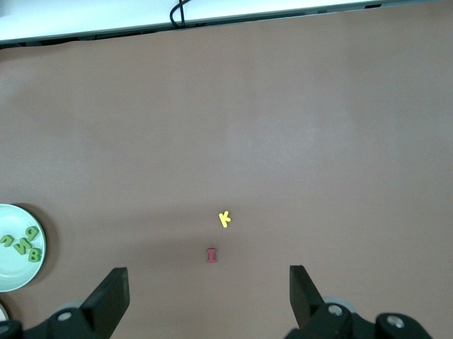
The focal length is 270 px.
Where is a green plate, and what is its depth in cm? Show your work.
Location: (23, 238)
Edges: (23, 209), (23, 285)
Apparent size = 285 - 209 = 76 px
Physical size ~ 16.3 cm
Distance = focal length * physical size / apparent size = 270 * 16.3 / 76 = 57.9 cm
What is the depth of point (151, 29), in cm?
61.1
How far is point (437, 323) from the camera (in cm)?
56.9
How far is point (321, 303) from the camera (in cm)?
11.2
